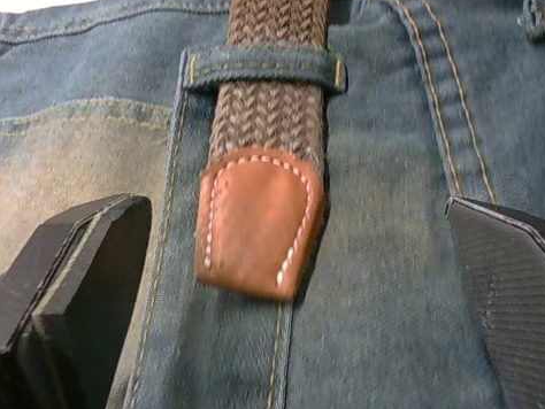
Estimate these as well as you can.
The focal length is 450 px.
The z-distance from the camera to pixel (498,38) is 5.1in.
Pixel (40,229) has a depth from the camera of 2.9in.
When pixel (523,260) and pixel (171,265) are compared by camera distance, the farther is pixel (171,265).
From the look of it, pixel (212,112) is 5.7in from the camera.
The actual distance between pixel (40,229) and pixel (212,112) is close to 3.2in.
The estimated distance from pixel (359,318) to pixel (171,265) is 2.1in.
Pixel (58,100) has a depth from the camera of 7.2in.
The depth of pixel (359,318) is 4.2in.
